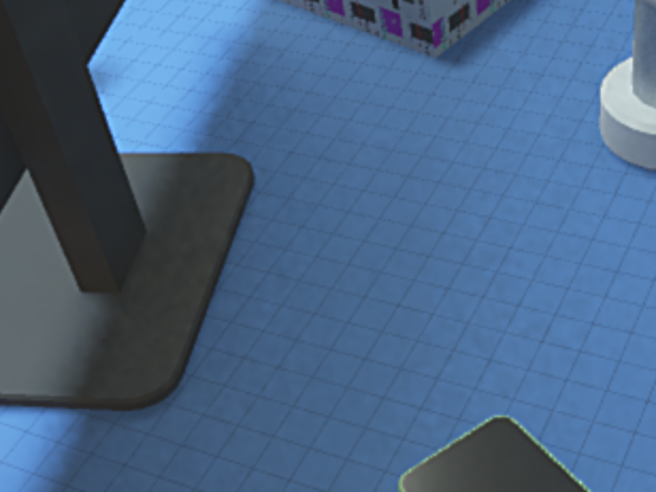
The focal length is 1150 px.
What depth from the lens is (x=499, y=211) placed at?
71.5 centimetres

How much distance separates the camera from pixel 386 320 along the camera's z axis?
0.661 m

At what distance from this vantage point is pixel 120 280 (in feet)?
2.296

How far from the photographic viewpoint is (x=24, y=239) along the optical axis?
75.1 centimetres

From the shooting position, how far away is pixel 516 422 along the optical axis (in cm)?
58.1

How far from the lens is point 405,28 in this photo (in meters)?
0.855
